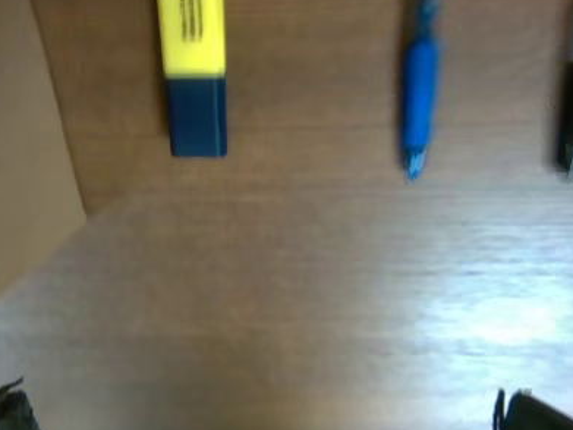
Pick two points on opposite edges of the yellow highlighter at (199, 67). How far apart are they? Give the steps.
Physical size ≈ 2.4 cm
Endpoints: (165, 69), (225, 66)
Apparent size = sqrt((225 - 165)^2 + (69 - 66)^2) = 60 px
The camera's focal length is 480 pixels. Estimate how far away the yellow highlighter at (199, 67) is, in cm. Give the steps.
Distance = focal length * physical size / apparent size = 480 * 2.4 / 60 = 19.2 cm
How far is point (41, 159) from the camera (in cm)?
19.9
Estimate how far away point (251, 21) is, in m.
0.19
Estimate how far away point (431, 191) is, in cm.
21.7
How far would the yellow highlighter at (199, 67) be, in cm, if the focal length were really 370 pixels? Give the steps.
Distance = focal length * physical size / apparent size = 370 * 2.4 / 60 = 14.8 cm
